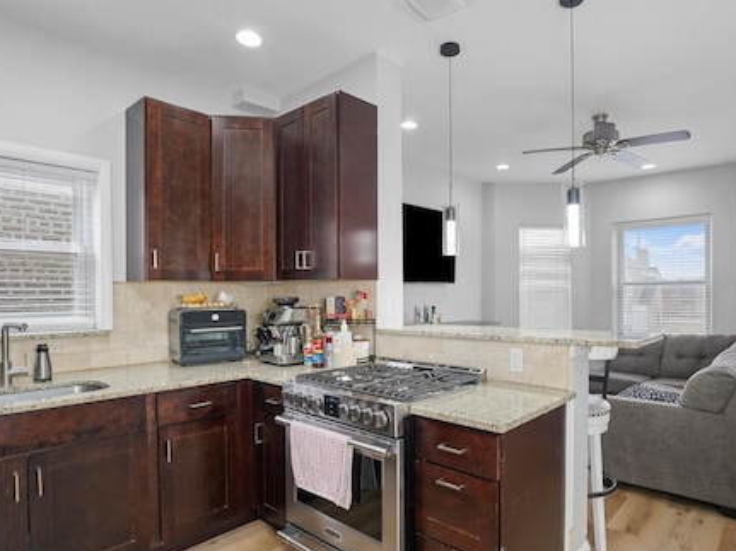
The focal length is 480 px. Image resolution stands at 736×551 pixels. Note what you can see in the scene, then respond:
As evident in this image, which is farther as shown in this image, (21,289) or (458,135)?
(458,135)

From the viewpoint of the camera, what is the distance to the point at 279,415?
263 centimetres

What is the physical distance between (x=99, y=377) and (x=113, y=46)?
1925mm

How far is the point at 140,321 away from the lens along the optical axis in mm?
3220

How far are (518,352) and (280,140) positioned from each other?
79.8 inches

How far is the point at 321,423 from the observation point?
2211 millimetres

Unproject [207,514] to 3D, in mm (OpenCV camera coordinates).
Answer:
(-838, 1280, 2651)

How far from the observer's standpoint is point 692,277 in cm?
546

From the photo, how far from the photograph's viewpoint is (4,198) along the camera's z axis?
2863 mm

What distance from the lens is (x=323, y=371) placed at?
2.63m

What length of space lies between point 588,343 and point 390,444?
3.10ft

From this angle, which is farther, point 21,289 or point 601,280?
point 601,280

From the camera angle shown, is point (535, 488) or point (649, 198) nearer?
point (535, 488)

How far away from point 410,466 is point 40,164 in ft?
8.57

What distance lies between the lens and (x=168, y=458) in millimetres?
2526

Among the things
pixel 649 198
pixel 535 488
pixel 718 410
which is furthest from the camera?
pixel 649 198

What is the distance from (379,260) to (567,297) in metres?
4.24

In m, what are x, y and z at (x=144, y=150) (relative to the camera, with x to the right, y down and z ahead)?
(-1.25, -0.70, 2.96)

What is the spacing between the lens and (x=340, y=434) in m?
2.08

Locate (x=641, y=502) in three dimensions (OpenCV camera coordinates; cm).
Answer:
(177, 147, 287)

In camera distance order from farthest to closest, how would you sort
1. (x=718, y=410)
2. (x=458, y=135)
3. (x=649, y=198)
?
(x=649, y=198), (x=458, y=135), (x=718, y=410)

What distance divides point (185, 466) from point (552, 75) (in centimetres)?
333

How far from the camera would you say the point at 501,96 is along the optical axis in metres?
3.66
